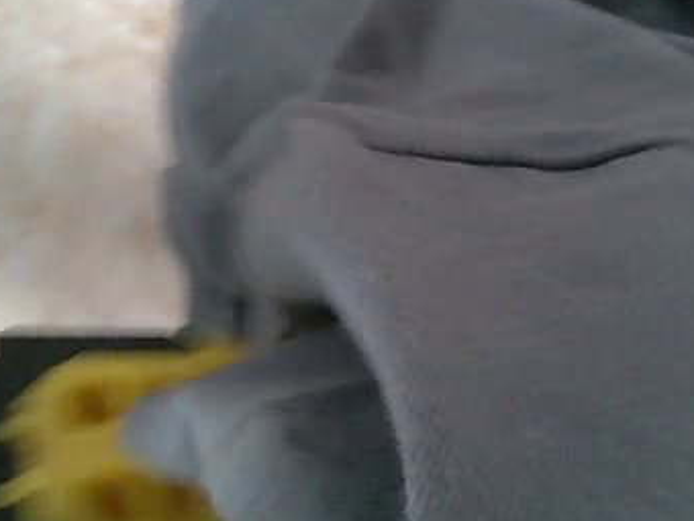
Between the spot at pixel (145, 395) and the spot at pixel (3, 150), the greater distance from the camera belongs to the spot at pixel (3, 150).
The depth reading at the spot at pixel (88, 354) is 15.3 centimeters.
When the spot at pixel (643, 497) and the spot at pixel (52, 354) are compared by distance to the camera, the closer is the spot at pixel (643, 497).
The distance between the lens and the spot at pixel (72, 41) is 45.2 centimeters.
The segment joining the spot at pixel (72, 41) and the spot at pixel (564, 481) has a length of 43.9 centimeters.
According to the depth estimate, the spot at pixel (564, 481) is 7.5 centimeters from the camera.
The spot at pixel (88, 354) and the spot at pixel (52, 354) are 0.6 centimeters apart.
